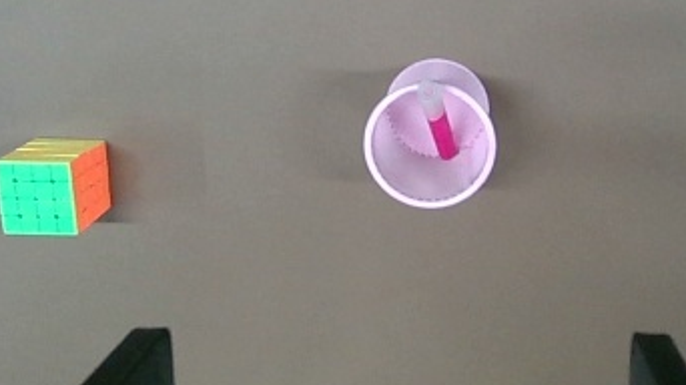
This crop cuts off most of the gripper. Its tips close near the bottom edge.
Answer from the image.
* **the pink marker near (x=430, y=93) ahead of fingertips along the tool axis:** 14.7 in
